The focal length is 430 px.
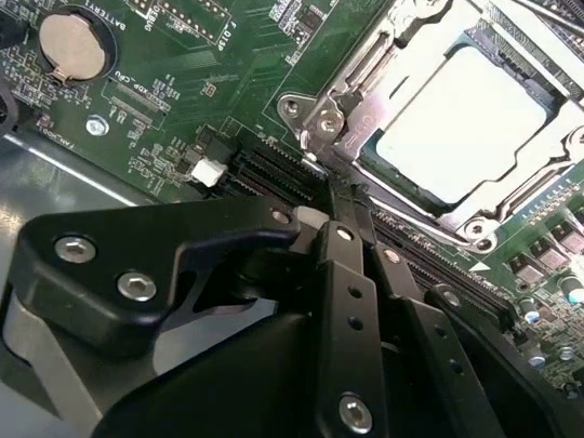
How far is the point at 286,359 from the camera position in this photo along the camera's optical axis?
0.08 meters

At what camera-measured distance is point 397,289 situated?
108mm

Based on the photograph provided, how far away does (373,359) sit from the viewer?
7.4 cm

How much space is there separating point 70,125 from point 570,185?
182 mm

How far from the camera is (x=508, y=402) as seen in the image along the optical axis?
0.298 ft

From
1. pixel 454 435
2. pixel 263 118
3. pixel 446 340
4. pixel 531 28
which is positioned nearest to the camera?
pixel 454 435

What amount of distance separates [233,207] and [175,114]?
61 millimetres

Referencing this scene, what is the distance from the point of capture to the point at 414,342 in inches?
3.46

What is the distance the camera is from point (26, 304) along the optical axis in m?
0.07

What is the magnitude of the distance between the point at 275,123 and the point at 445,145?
57 mm

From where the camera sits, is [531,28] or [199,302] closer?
[199,302]

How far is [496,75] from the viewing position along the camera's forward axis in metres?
0.12

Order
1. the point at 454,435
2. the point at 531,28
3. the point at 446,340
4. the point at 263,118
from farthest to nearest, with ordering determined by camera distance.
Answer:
the point at 263,118
the point at 531,28
the point at 446,340
the point at 454,435

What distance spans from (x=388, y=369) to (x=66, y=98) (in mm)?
137

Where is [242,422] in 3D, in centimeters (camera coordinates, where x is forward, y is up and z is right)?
(6.1, -2.9, -0.7)

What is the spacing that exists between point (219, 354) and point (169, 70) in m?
0.10

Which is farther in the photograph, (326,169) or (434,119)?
(326,169)

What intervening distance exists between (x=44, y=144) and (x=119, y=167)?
0.03 m

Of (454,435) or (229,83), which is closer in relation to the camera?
(454,435)

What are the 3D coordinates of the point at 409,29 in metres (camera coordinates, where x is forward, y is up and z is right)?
(0.123, 0.055, 0.034)

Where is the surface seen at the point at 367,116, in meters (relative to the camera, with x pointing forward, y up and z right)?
(0.137, 0.033, 0.024)

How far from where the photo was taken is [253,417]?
63 millimetres

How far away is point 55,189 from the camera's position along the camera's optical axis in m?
0.15
